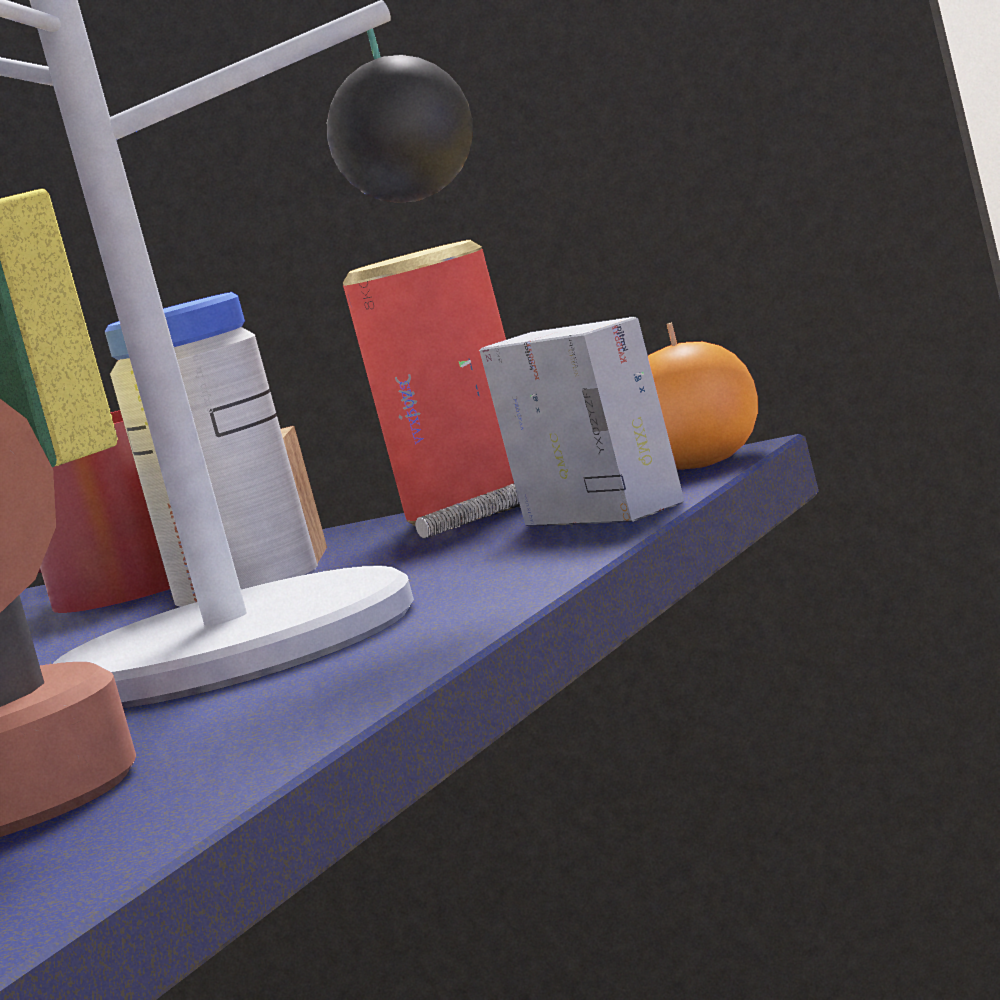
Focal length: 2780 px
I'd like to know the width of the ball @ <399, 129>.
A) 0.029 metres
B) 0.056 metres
B
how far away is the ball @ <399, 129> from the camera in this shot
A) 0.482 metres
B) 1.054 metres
B
